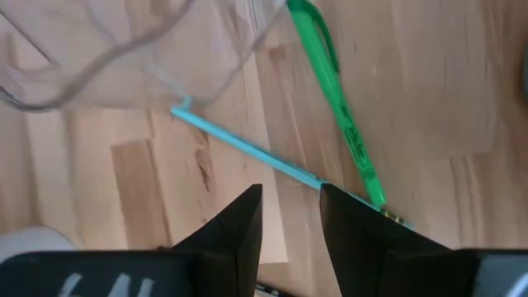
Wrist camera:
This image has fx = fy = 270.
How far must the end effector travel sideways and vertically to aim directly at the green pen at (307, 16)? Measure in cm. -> Right: 1.3 cm, up: 7.5 cm
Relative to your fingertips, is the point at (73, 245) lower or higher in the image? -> Lower
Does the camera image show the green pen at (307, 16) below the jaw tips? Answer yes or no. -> No
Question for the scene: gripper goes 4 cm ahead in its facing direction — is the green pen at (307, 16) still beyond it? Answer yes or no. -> Yes
